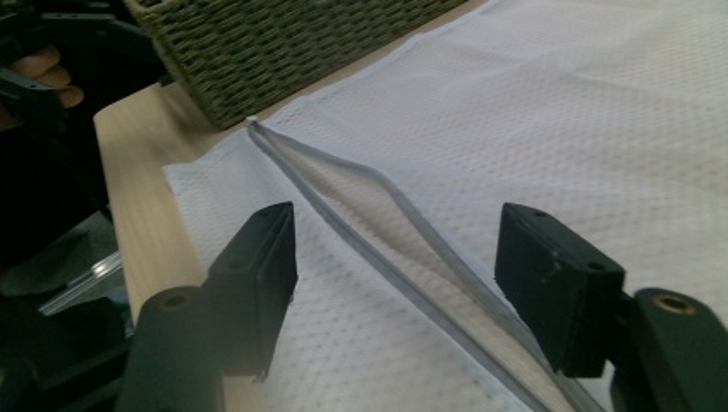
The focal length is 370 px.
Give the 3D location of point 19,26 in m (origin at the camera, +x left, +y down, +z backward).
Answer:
(0.273, -0.142, -0.296)

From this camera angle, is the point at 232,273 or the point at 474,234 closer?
the point at 232,273

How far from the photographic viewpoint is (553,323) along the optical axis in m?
0.077

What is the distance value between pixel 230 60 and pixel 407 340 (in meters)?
0.314

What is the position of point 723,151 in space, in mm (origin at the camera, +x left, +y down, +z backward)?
(-197, -29, -203)

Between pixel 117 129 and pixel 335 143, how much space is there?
326mm

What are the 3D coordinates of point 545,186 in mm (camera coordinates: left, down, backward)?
(-108, -11, -221)

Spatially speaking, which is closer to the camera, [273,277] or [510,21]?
[273,277]

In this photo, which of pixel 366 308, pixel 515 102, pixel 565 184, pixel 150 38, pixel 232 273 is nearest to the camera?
pixel 232 273

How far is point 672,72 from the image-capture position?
265mm

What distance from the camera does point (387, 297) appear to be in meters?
0.192

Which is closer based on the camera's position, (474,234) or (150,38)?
(474,234)

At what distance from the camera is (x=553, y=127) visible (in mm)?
257

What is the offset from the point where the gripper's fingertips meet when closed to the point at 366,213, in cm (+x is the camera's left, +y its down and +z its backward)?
(0.7, -0.1, -12.9)

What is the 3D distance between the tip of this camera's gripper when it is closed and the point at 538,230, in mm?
41

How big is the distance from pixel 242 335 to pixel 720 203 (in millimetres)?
230

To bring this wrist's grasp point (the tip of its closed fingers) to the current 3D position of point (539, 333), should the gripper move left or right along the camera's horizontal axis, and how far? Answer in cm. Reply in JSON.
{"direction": "right", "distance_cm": 3.0}

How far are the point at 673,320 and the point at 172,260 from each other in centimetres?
27.3

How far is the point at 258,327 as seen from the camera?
0.071 metres

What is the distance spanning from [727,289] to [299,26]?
382 millimetres

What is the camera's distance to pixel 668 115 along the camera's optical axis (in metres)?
0.234

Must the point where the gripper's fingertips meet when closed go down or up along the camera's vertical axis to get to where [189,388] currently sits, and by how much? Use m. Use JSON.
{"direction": "down", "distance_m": 0.018}

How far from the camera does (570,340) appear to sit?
0.073 m

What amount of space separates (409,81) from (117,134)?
1.175 feet

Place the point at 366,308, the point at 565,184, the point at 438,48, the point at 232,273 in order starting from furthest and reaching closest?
the point at 438,48, the point at 565,184, the point at 366,308, the point at 232,273

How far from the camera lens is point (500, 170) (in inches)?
9.47

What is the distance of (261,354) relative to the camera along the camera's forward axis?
0.241 ft
